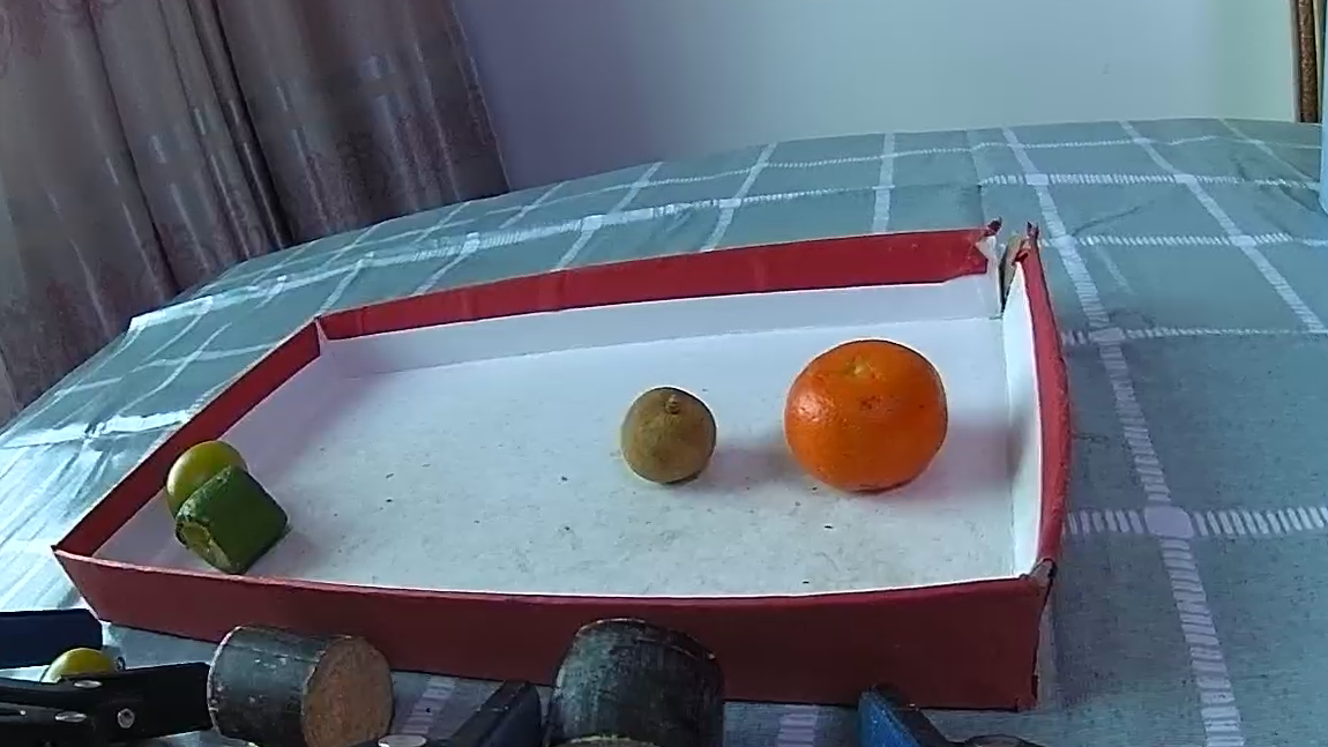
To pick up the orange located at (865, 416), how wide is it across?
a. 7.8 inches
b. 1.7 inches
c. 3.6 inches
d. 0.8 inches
b
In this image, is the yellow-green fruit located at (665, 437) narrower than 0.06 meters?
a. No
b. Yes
b
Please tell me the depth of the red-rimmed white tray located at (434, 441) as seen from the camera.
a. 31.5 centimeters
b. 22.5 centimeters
a
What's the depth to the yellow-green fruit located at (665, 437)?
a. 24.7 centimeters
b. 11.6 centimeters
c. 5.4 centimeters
a
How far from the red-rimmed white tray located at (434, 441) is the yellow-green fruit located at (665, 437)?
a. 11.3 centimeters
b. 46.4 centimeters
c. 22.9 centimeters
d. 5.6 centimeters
a
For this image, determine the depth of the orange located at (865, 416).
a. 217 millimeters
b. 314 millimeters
a
